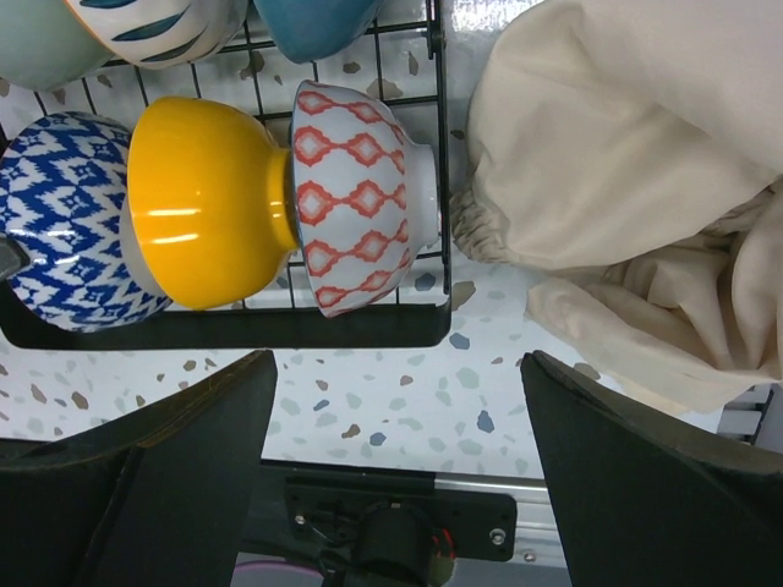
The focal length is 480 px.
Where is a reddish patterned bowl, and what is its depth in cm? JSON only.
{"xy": [365, 184], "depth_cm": 19.6}
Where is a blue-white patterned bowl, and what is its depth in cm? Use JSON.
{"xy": [64, 171], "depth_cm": 21.5}
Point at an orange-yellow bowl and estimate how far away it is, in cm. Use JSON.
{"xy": [208, 170], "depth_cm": 21.1}
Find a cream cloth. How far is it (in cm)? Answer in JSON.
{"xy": [627, 121], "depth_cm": 21.2}
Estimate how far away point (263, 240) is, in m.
0.232
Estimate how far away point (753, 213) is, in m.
0.228
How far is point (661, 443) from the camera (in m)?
0.076
